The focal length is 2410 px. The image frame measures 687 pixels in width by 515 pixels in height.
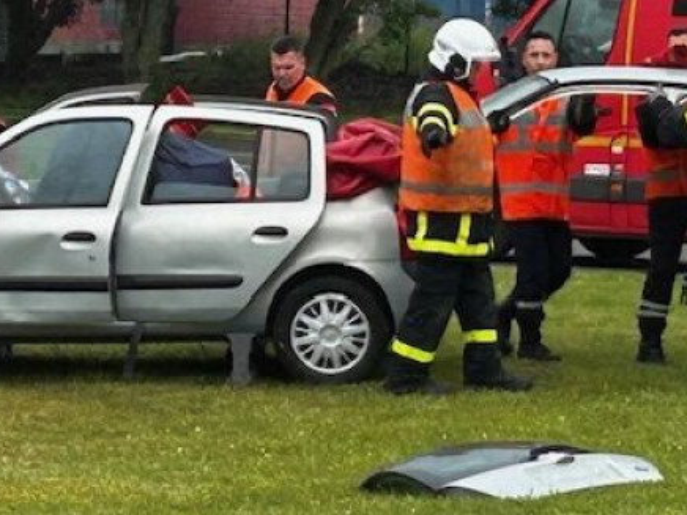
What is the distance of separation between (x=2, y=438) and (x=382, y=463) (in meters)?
1.84

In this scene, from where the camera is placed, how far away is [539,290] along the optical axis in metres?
13.6

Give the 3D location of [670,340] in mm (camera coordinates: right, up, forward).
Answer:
(1994, -509, 14685)

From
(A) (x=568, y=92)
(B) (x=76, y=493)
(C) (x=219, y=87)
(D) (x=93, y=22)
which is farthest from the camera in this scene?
(D) (x=93, y=22)

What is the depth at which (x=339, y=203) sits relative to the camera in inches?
496

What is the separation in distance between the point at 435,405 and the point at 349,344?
2.68 ft

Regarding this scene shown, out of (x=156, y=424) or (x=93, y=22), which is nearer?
(x=156, y=424)

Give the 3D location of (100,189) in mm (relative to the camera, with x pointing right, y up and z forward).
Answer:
(-1250, 348, 12372)

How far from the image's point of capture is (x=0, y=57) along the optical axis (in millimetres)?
42052

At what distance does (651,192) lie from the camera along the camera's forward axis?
13.5m

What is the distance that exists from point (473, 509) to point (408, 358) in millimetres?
2955

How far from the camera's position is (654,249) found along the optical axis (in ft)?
44.4

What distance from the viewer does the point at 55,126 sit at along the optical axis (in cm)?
1249

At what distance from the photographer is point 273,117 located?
12.7 meters

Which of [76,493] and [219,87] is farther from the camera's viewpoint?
[219,87]

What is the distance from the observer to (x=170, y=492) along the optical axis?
9583mm

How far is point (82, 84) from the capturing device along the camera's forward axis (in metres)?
39.7

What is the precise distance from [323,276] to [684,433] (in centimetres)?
234

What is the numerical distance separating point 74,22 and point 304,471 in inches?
1316

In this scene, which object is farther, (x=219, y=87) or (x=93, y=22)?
(x=93, y=22)

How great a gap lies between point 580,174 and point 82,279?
23.3ft

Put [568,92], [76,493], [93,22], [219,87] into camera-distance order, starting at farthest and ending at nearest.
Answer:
[93,22], [219,87], [568,92], [76,493]

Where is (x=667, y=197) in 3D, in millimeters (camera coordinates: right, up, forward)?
(1811, 335, 13454)
